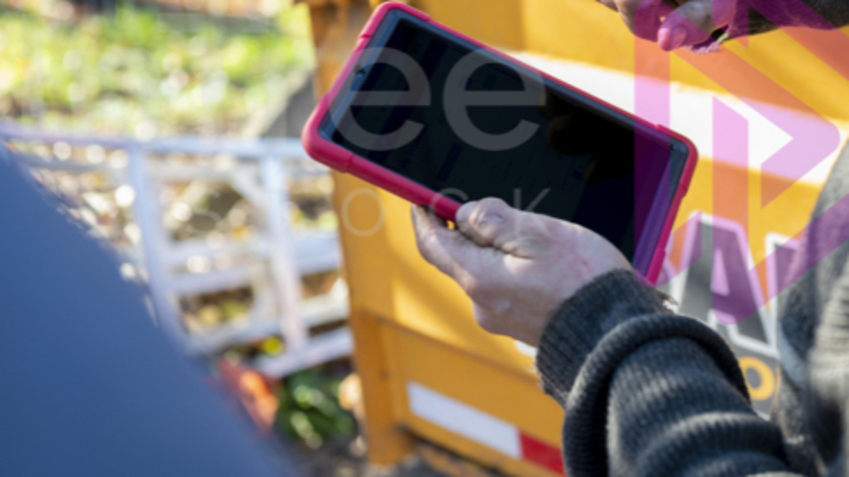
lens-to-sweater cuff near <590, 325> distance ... 91 cm
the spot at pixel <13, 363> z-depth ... 72 cm
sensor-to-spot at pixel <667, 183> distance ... 109 cm
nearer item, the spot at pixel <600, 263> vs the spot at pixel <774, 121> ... the spot at pixel <600, 263>
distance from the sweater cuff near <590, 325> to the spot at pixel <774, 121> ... 43 cm
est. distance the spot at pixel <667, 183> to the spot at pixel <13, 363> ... 51 cm
